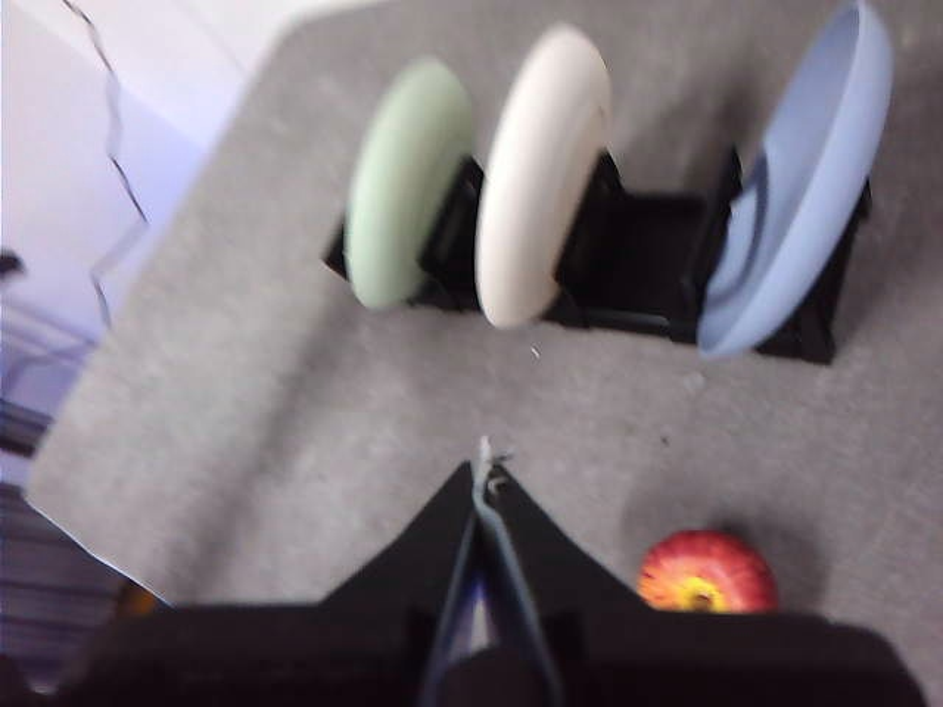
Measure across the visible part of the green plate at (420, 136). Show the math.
True size ≈ 18.1 cm
Edge pixels: (360, 301), (446, 67)
Size in pixels = sqrt((446 - 360)^2 + (301 - 67)^2) = 249 px
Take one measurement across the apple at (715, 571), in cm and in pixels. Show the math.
True size ≈ 6.5 cm
Edge pixels: (640, 571), (771, 571)
Size in pixels = 771 - 640 = 131 px
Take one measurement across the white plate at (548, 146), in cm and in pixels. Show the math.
True size ≈ 18.1 cm
Edge pixels: (490, 321), (584, 37)
Size in pixels = sqrt((584 - 490)^2 + (321 - 37)^2) = 299 px
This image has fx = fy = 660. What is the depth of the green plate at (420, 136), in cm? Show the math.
Depth = focal length * true size / size in pixels = 660 * 18.1 / 249 = 48.0 cm
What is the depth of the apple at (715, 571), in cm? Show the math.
Depth = focal length * true size / size in pixels = 660 * 6.5 / 131 = 32.7 cm
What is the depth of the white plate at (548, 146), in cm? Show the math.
Depth = focal length * true size / size in pixels = 660 * 18.1 / 299 = 40.0 cm
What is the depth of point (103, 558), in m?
0.690
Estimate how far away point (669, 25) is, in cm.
60.6
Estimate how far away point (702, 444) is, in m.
0.429
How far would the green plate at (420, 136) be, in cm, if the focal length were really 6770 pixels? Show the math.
Depth = focal length * true size / size in pixels = 6770 * 18.1 / 249 = 492.1 cm
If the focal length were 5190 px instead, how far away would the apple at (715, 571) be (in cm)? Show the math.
Depth = focal length * true size / size in pixels = 5190 * 6.5 / 131 = 257.5 cm
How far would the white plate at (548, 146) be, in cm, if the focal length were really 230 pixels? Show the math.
Depth = focal length * true size / size in pixels = 230 * 18.1 / 299 = 13.9 cm
